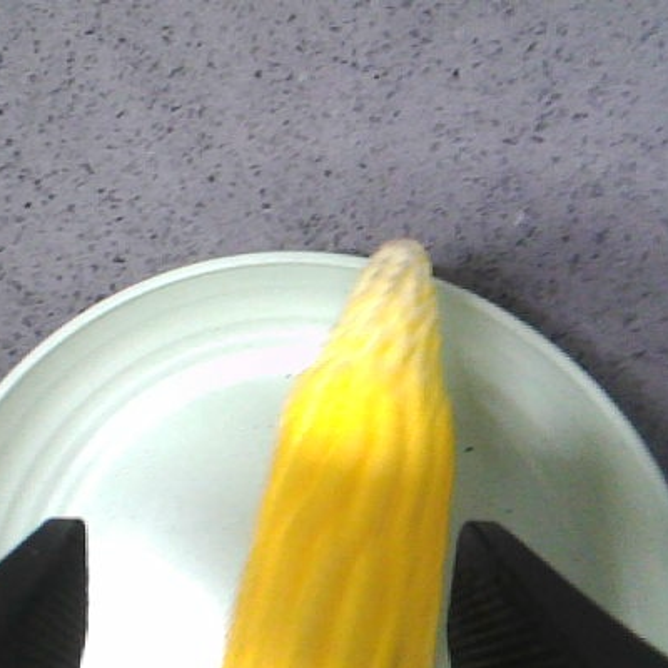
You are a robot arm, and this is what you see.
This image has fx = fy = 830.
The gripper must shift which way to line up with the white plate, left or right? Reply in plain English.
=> For the white plate, it's left.
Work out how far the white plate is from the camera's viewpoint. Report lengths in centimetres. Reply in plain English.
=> Looks like 23.0 cm.
